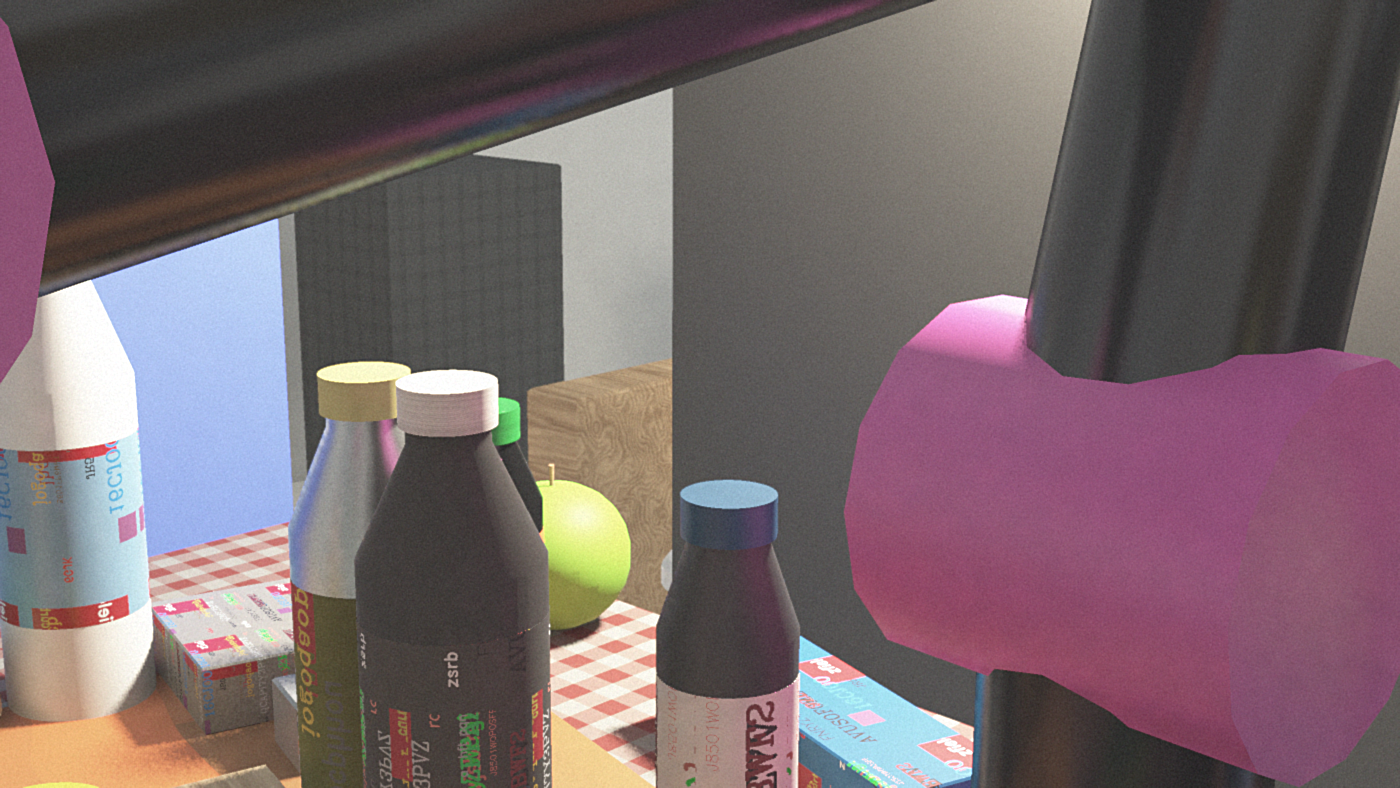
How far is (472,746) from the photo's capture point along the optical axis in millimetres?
510

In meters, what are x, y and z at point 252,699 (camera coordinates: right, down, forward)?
(-0.182, 0.124, 0.698)

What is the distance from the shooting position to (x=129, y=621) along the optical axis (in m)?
0.71

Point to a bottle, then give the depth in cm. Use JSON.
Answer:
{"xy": [727, 648], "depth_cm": 51.7}

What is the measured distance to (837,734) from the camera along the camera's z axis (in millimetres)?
608

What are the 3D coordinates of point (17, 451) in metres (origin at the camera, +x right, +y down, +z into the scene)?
(-0.269, 0.023, 0.677)

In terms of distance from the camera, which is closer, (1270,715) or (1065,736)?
(1270,715)

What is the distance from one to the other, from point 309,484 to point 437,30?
29.2cm

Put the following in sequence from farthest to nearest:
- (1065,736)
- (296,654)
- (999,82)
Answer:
(999,82), (296,654), (1065,736)

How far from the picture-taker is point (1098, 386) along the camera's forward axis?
0.43 meters

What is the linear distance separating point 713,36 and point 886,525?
16.3 cm

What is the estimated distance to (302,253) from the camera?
290.4 cm

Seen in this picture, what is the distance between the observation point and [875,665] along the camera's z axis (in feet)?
3.64

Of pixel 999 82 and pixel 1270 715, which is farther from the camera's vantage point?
pixel 999 82

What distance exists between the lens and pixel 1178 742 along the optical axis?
0.42 m

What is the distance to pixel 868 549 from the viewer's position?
46.5cm

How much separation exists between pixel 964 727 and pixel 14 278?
0.52 meters
